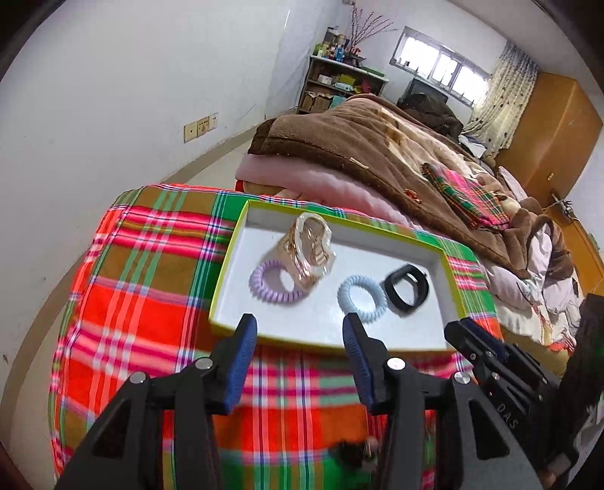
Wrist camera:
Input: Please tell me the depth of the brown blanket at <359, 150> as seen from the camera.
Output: About 18 in.
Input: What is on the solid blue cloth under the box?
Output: The cloth is plaid, mostly red and green, not solid blue
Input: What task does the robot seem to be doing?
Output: Sorting or picking up hair ties
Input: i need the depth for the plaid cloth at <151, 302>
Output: About 7 in.
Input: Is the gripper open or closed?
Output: The gripper's fingers are spread open.
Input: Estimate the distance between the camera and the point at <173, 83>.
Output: About 24 in.
